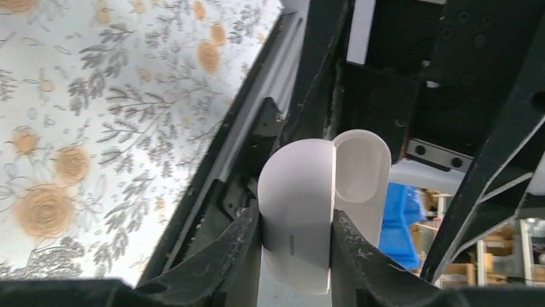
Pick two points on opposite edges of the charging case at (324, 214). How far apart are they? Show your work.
True size ≈ 5.4 cm
Opposite edges: (324, 139), (324, 293)
Apparent size = 293 - 139 = 154 px
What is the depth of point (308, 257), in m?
0.130
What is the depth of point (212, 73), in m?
0.475
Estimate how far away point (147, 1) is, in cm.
39.2
